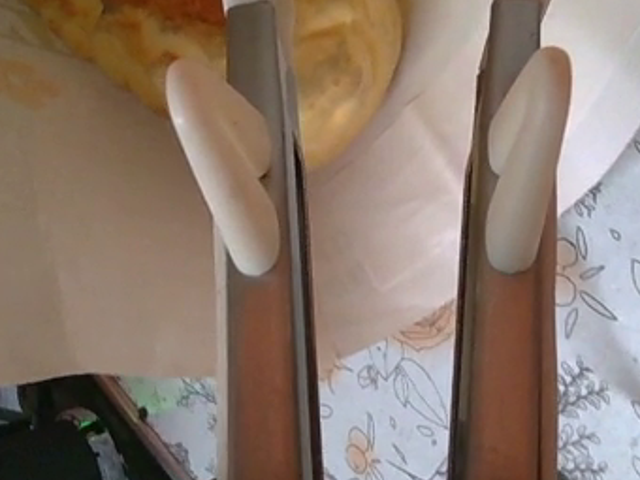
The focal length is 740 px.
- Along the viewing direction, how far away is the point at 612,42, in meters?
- approx. 0.169m
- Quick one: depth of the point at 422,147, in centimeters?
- approx. 21.6cm
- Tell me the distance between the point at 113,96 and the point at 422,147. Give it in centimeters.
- approx. 9.3cm
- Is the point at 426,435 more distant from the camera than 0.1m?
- yep
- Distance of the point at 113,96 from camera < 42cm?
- yep
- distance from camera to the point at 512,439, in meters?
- approx. 0.074m
